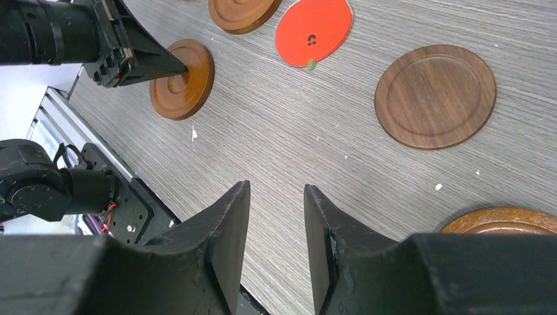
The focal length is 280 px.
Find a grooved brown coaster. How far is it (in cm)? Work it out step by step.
Position in the image: (435, 92)
Edges: (435, 45), (435, 149)
Apparent size = 149 - 45 = 104 px
Real size ≈ 8.8 cm
Depth = focal length · real size / apparent size = 280 · 8.8 / 104 = 23.7 cm
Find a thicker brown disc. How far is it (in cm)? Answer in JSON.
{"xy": [238, 16], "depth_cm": 34.1}
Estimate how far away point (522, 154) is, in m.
0.206
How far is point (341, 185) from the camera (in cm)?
26.6
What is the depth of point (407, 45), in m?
0.254
